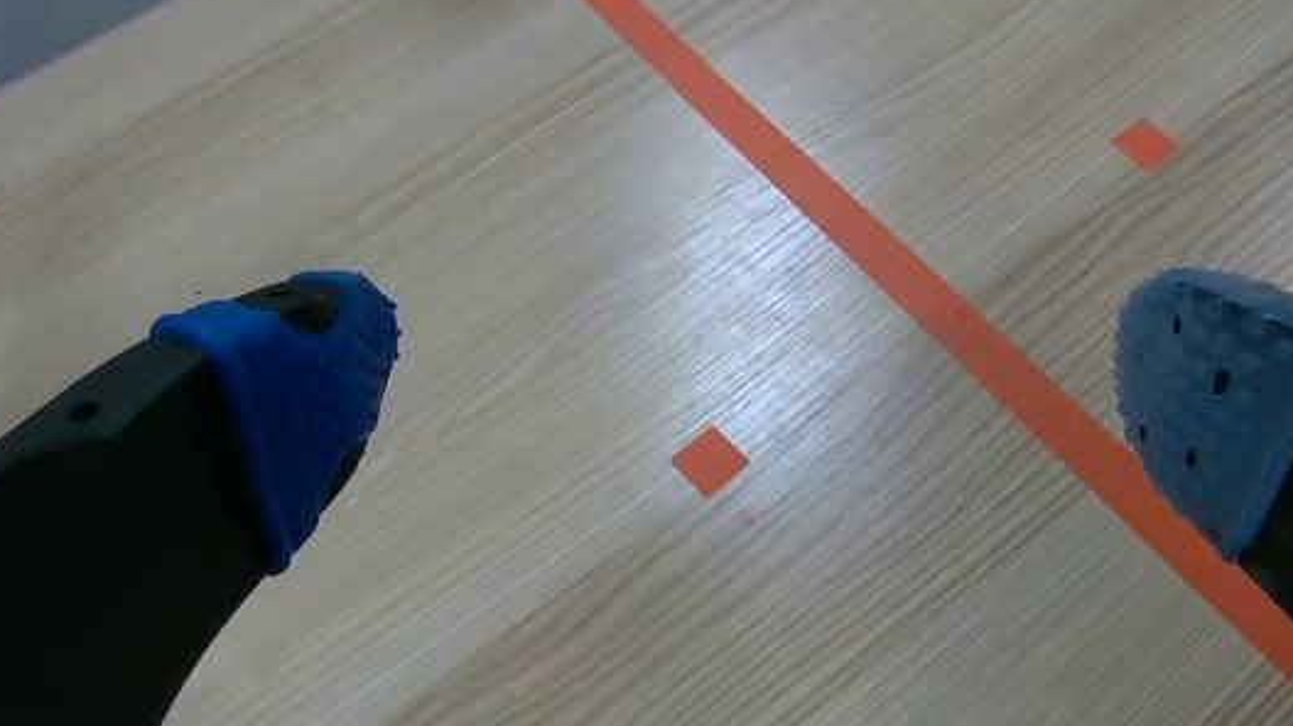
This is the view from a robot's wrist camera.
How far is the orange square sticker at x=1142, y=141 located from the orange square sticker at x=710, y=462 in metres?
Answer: 0.217 m.
